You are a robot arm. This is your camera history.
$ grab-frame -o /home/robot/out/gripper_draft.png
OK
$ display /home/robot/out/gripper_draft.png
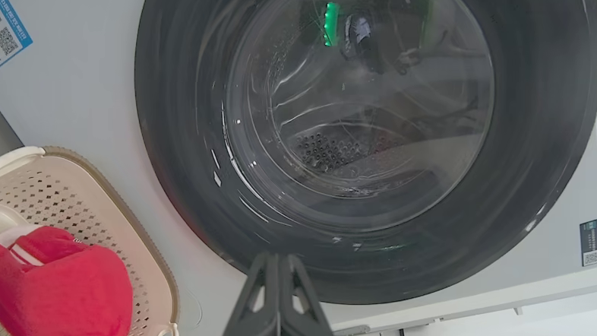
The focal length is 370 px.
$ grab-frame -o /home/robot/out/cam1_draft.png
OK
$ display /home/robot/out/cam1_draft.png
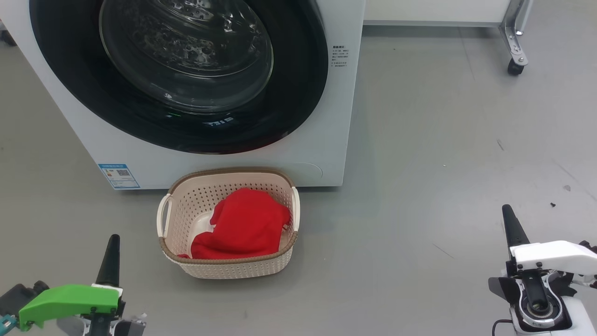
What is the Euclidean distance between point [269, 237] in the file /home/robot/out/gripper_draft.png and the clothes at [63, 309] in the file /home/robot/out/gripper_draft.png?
They're about 24.4 centimeters apart.

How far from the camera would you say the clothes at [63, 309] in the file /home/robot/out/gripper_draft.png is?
It's about 36.7 centimeters away.

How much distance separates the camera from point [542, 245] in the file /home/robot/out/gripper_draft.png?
About 46.6 centimeters from the camera.

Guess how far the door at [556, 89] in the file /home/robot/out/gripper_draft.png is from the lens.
That's 37.6 centimeters.

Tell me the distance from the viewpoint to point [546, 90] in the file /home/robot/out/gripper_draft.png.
38.0 centimeters from the camera.

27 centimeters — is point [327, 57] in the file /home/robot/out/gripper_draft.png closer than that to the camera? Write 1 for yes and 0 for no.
0

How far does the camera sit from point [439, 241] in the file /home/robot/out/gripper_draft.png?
That's 43.2 centimeters.

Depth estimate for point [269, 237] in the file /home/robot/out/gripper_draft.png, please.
Looks like 45.9 centimeters.

